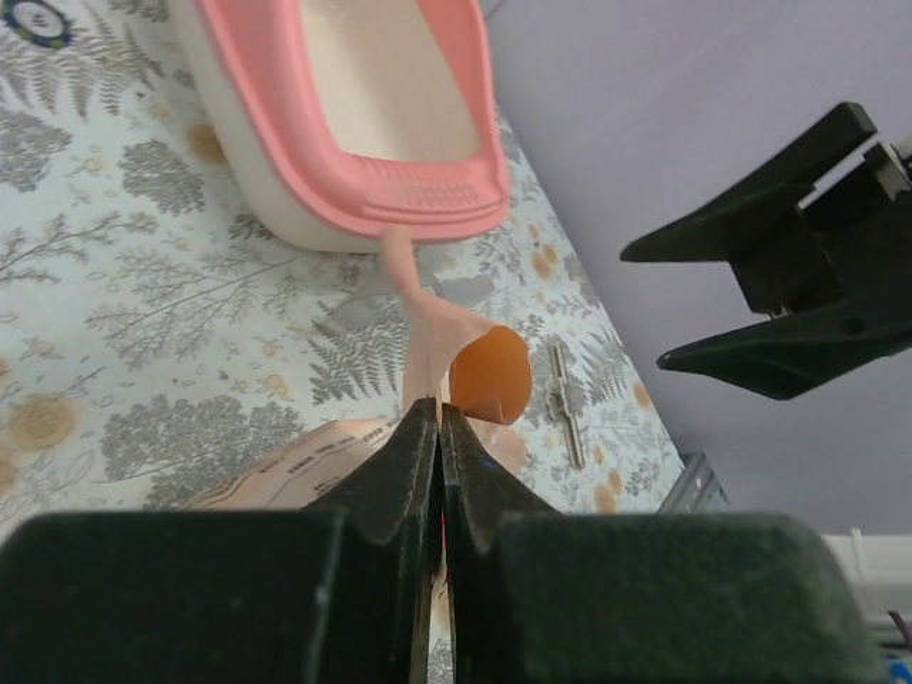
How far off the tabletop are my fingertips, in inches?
~9.7 in

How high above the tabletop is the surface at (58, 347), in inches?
~0.0 in

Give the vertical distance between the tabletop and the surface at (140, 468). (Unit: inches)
~0.0 in

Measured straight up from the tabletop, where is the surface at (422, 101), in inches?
~1.8 in

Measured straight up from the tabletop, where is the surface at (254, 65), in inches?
~3.6 in

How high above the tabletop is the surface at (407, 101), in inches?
~1.3 in

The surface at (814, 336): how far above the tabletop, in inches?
~12.0 in

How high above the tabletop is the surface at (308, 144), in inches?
~3.8 in

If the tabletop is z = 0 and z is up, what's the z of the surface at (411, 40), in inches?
~2.5 in

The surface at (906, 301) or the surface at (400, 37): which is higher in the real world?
The surface at (906, 301)

